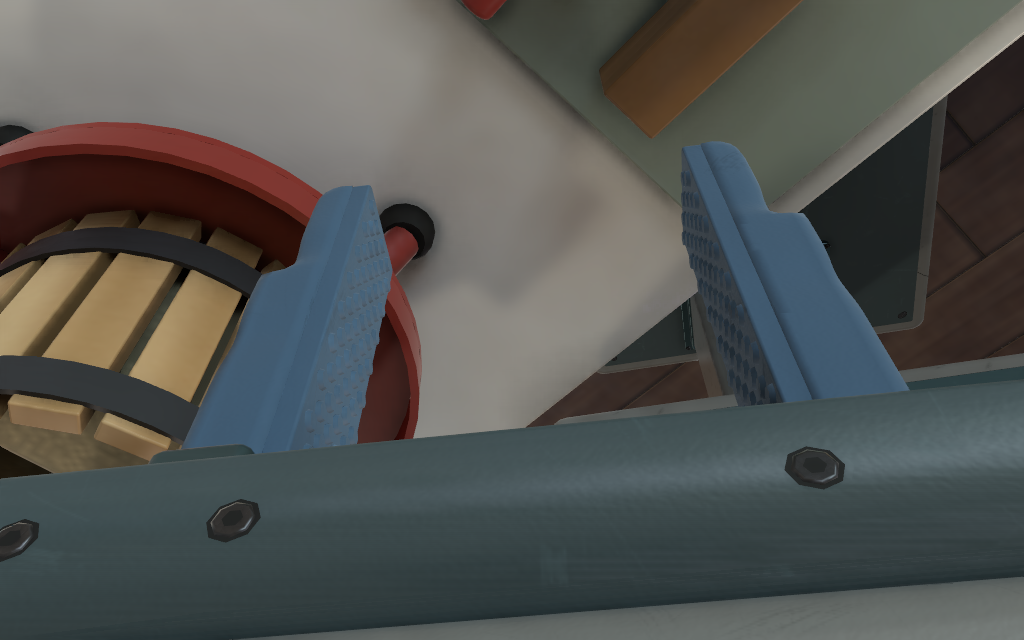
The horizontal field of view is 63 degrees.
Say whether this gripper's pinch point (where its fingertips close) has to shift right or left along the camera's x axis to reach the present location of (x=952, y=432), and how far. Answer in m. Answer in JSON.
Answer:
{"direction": "right", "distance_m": 0.034}

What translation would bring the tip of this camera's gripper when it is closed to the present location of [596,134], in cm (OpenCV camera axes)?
(3.6, -6.7, 23.4)

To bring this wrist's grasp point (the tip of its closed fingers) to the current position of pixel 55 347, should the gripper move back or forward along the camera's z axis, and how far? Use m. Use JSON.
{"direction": "forward", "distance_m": 0.110}

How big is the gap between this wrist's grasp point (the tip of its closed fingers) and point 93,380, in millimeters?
172

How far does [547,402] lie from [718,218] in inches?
14.53

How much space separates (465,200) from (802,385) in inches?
13.04

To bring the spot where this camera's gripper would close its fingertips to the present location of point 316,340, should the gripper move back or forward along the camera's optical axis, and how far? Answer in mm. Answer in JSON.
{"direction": "back", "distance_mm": 44}

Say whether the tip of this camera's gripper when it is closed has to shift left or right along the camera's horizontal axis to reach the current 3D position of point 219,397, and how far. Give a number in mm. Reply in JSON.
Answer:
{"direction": "left", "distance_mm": 42}

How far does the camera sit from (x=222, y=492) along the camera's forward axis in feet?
0.253

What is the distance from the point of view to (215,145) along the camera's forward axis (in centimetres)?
33.0

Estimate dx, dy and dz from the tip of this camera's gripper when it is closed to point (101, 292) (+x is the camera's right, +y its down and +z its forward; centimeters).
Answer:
(-15.0, 1.1, 13.6)

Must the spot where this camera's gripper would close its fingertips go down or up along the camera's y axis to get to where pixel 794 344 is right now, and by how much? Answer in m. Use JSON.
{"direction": "down", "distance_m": 0.024}

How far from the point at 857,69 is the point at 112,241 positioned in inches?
12.55

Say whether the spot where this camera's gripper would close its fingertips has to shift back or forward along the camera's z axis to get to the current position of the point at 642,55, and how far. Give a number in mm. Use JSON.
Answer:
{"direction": "forward", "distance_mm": 173}

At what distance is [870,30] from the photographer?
358mm

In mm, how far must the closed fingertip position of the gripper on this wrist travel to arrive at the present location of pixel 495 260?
275

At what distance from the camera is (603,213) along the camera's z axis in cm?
42.1

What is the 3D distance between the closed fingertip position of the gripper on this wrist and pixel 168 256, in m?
0.209

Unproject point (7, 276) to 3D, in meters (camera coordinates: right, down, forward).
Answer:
(-0.193, -0.017, 0.321)

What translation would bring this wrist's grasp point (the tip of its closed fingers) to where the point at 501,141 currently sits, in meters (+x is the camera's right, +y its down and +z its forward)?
(-0.009, -0.064, 0.236)
